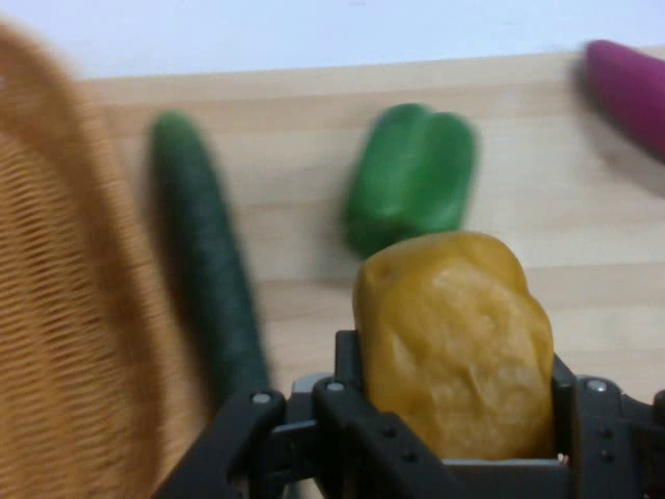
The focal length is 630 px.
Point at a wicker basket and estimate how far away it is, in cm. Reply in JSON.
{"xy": [102, 410], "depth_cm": 31.2}
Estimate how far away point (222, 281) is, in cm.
32.0
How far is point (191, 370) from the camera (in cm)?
32.5
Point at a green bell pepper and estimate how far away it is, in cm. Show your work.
Position in the image: (414, 168)
Endpoints: (355, 171), (466, 199)
Apparent span = √((466 - 355)² + (199 - 171)²) = 114 px
Actual span ≈ 5.7 cm
Depth = focal length × actual span / apparent span = 630 × 5.7 / 114 = 31.5 cm
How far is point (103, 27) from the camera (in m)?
0.40
